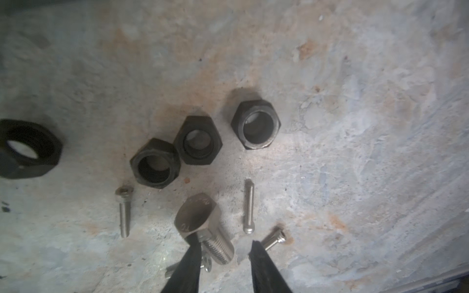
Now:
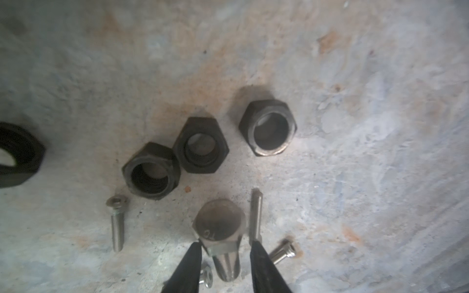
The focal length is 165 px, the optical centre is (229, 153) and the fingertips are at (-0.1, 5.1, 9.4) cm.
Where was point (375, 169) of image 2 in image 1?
[355, 161]
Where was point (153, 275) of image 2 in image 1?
[156, 260]
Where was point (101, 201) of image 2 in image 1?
[110, 191]
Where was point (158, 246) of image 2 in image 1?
[160, 233]
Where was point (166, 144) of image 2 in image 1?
[168, 140]
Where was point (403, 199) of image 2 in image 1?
[383, 189]
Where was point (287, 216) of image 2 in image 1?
[278, 205]
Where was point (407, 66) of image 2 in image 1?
[377, 69]
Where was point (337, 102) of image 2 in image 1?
[317, 101]
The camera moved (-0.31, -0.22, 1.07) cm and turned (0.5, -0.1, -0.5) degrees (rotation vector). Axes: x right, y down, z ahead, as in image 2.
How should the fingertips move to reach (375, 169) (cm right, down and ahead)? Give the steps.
Same point in image 1: (355, 161)
Lens distortion: small
Corrected for the turn = (355, 161) rotated by (-0.5, 0.1, 0.5) degrees = (355, 164)
Parallax in x = 355 − 375 = -20 px
Pixels from centre = 355 − 229 = 126 px
Depth = (focal length × move right − pixels from centre × move ahead) / parallax = (165 × (-0.31) − 126 × 1.07) / (-20) = (-51.15 − 134.82) / (-20) = -185.97 / (-20) = 9.3 cm
Right of the camera = (x − centre x) × depth / focal length = (375 − 229) × 9.3 / 165 = 8.2 cm
Down from the camera = (y − centre y) × depth / focal length = (169 − 153) × 9.3 / 165 = 0.9 cm
Offset = (right, down, depth) − fingertips = (8.2, 0.9, 9.3) − (-0.1, 5.1, 9.4) = (8.3, -4.2, -0.1) cm
If I closed now, would that point be between the fingertips? no
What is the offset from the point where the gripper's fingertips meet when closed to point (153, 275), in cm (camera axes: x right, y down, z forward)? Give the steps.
Same point in image 1: (156, 260)
Lens distortion: small
Corrected for the turn = (156, 260) rotated by (-0.5, 0.1, 0.5) degrees = (155, 261)
Parallax in y = 261 − 275 = -14 px
Pixels from centre = 261 − 153 = 108 px
Depth = (focal length × move down − pixels from centre × move ahead) / parallax = (165 × (-0.22) − 108 × 1.07) / (-14) = (-36.3 − 115.56) / (-14) = -151.86 / (-14) = 10.8 cm
Right of the camera ≈ -5.0 cm
Down from the camera ≈ 7.4 cm
Offset = (right, down, depth) − fingertips = (-5.0, 7.4, 10.8) − (-0.1, 5.1, 9.4) = (-4.9, 2.3, 1.4) cm
If I closed now, would that point be between the fingertips? no
